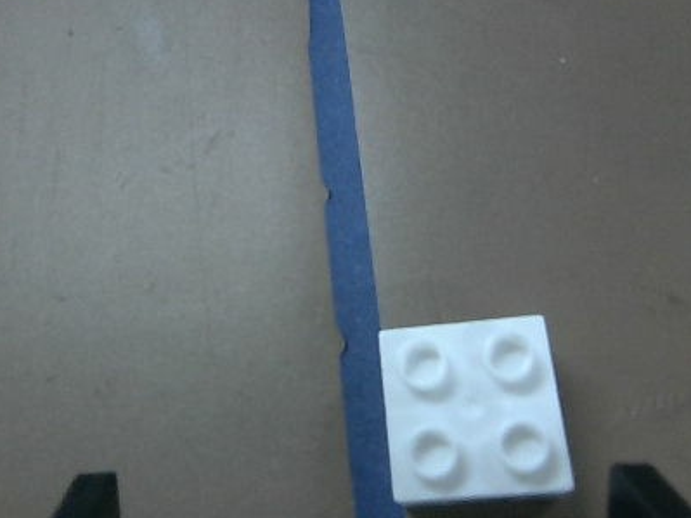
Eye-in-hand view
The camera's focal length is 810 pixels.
Input: How far does the surface at [397, 376] lie from the point of view of this shot?
a. 15.7cm
b. 7.7cm
c. 3.8cm
Output: a
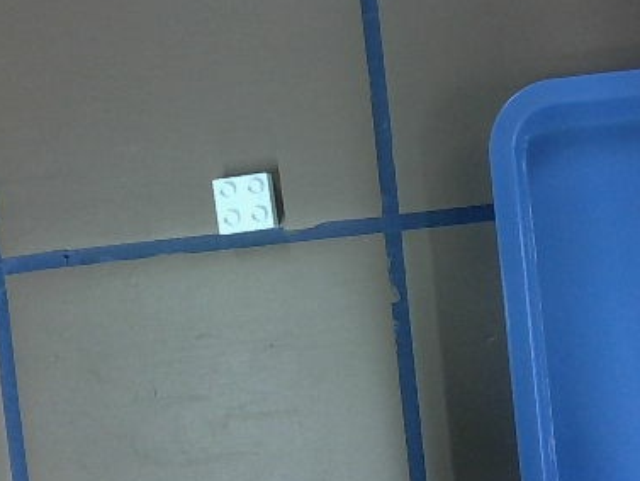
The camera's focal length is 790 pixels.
Input: How far does the surface at [303, 461] lie from the point of view of this shot?
a. 47.2cm
b. 24.0cm
Output: a
